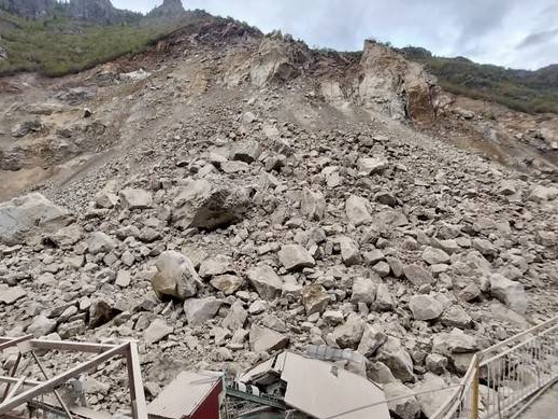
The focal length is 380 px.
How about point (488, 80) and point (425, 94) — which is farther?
point (488, 80)

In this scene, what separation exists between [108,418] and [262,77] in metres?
16.5

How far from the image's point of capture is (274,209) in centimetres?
1063

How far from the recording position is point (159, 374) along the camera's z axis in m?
5.94

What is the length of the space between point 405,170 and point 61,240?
11343 millimetres

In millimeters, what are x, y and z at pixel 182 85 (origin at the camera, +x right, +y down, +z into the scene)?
(-5213, -6604, 19858)

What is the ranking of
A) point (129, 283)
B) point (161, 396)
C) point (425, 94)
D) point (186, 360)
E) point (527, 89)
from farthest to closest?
point (527, 89) > point (425, 94) > point (129, 283) > point (186, 360) > point (161, 396)

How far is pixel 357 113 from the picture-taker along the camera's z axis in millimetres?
17703

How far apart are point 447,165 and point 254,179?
781 centimetres

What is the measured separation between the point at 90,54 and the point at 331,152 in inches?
804

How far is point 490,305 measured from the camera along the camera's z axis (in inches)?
321

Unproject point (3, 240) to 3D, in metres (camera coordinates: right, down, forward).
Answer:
(-8.31, 0.94, 10.78)

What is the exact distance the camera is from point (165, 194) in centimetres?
1153

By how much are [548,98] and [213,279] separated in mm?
34329

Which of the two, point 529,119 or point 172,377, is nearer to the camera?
point 172,377

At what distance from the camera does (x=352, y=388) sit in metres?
5.31

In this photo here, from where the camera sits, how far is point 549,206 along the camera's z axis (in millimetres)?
13043

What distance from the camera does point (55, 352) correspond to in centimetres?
654

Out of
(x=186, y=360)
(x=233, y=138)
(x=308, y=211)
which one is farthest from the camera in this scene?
(x=233, y=138)

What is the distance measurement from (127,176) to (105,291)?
22.0 feet

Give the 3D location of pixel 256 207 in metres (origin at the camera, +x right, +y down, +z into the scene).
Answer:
(-0.67, -0.06, 10.66)

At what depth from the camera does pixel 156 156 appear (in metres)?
14.6

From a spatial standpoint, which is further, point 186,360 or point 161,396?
point 186,360
